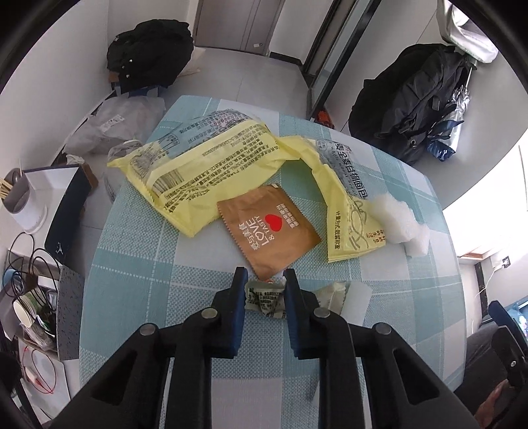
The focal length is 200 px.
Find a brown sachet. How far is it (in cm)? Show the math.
Position in the image: (269, 233)
Edges: (248, 191), (291, 263)
Apparent size = √((291 − 248)² + (263 − 191)²) = 84 px
Actual size ≈ 6.3 cm
Depth = focal length × actual size / apparent size = 200 × 6.3 / 84 = 15.0 cm
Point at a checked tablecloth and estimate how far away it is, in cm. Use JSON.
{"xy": [148, 264], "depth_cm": 11.4}
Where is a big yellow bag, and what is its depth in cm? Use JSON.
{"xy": [205, 165], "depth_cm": 14.3}
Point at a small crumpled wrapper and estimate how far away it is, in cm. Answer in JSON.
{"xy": [266, 297], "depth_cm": 11.8}
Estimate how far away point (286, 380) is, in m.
0.103
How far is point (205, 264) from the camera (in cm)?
12.6
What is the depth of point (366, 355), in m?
0.060
